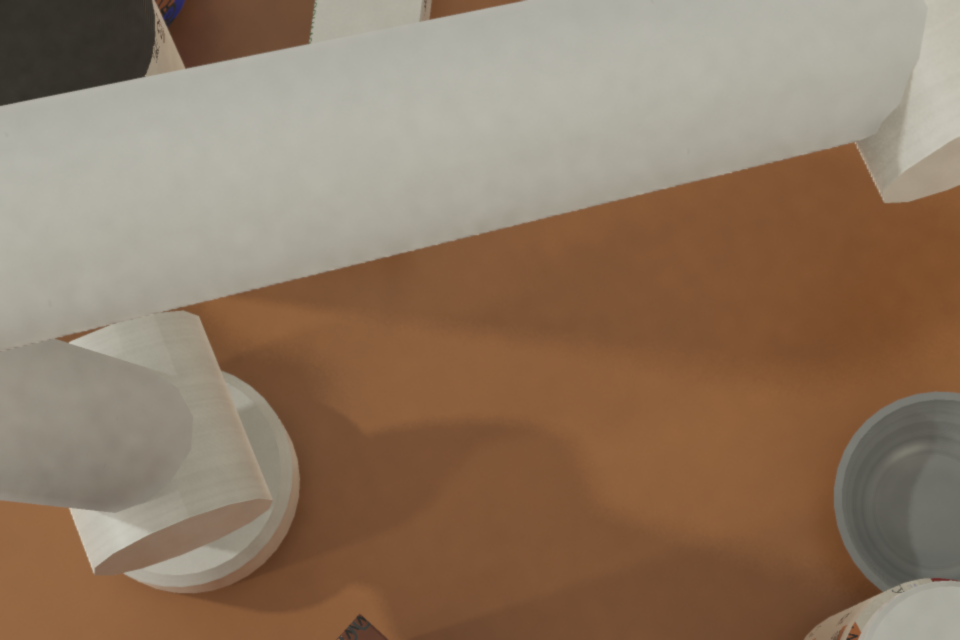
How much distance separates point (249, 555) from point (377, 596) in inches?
2.26

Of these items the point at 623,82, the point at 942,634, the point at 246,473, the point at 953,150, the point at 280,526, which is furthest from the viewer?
the point at 280,526

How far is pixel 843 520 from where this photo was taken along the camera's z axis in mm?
732

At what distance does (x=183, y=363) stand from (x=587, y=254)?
20.0 centimetres

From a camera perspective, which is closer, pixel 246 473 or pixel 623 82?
pixel 623 82

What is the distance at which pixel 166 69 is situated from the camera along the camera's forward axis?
0.667 metres

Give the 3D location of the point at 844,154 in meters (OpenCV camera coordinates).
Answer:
(0.148, -0.067, 0.794)

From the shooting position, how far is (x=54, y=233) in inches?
15.23

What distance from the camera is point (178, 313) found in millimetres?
661

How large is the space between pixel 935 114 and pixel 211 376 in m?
0.291

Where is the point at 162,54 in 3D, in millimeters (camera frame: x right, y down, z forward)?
(-107, -90, 658)

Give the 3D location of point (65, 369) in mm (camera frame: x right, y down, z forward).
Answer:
(-117, 14, 551)

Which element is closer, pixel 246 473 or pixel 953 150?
pixel 953 150

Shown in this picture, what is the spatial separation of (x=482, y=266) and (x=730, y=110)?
1.141 feet

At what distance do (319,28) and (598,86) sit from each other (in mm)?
357

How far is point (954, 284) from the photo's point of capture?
0.781 metres

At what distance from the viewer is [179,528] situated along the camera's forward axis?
641 millimetres

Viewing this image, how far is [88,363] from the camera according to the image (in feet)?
1.879

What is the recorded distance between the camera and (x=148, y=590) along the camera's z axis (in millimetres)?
758

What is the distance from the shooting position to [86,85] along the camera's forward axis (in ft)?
1.973

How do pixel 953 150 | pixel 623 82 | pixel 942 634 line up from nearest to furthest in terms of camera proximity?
pixel 623 82, pixel 953 150, pixel 942 634

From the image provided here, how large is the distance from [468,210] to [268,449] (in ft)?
1.067

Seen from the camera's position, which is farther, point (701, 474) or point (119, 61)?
point (701, 474)
